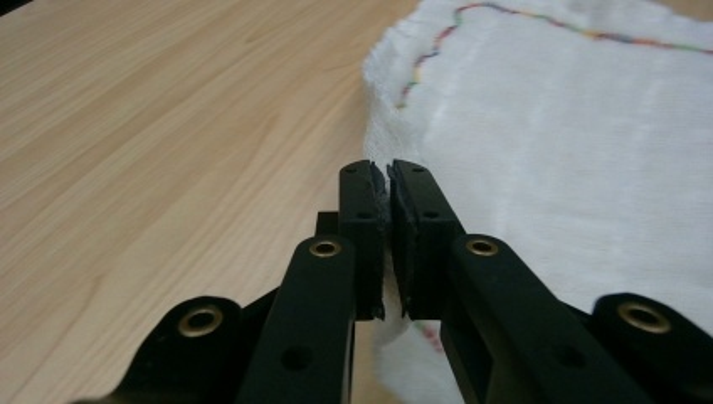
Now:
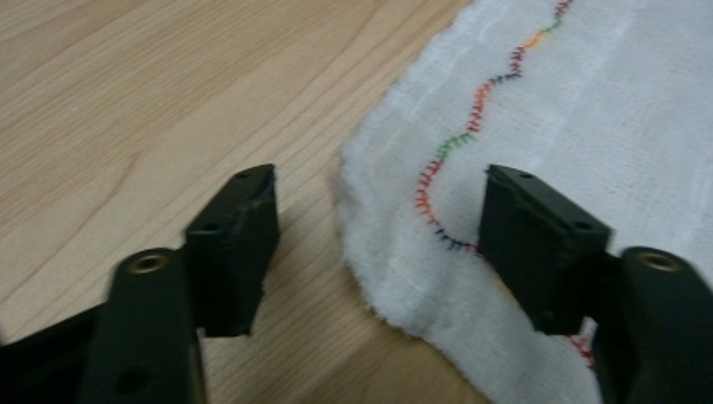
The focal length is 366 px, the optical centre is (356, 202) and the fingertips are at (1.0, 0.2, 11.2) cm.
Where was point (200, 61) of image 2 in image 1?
[142, 198]
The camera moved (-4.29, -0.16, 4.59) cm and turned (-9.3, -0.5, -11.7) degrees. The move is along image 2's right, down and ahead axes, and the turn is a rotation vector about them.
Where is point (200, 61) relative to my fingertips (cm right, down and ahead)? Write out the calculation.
In image 1: (142, 198)
Lens distortion: small
Without the rotation = (142, 198) rotated by (9.3, 0.5, 11.7) degrees = (152, 94)
Parallax in x = 152 - 200 = -48 px
Pixels from centre = 152 - 356 = -204 px
Depth = (focal length × move right - pixels from centre × move ahead) / parallax = (366 × (-4.29) - (-204) × 4.59) / (-48) = (-1570.14 - (-936.36)) / (-48) = -633.78 / (-48) = 13.2 cm
Right of the camera = (x - centre x) × depth / focal length = (200 - 356) × 13.2 / 366 = -5.6 cm
Down from the camera = (y - centre y) × depth / focal length = (61 - 202) × 13.2 / 366 = -5.1 cm
From the fingertips = (right, down, depth) - fingertips = (-5.6, -5.1, 13.2) - (1.0, 0.2, 11.2) = (-6.6, -5.3, 2.0) cm
Is that point where the fingertips would close? no
